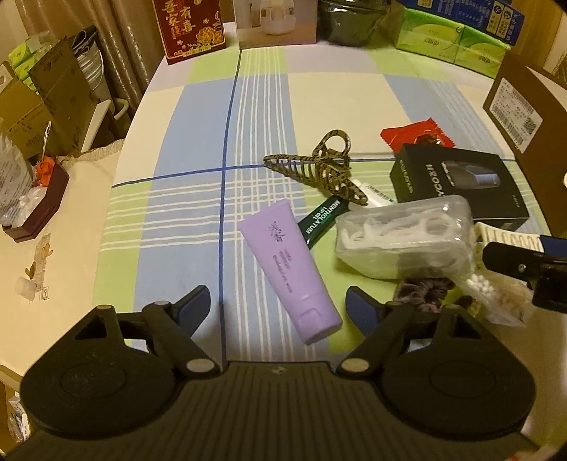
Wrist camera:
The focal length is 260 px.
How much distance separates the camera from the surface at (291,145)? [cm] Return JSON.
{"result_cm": 25.7}
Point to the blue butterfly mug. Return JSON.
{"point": null}
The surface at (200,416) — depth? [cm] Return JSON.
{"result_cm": 4.3}
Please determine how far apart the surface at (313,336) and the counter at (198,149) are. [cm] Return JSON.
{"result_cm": 21.0}
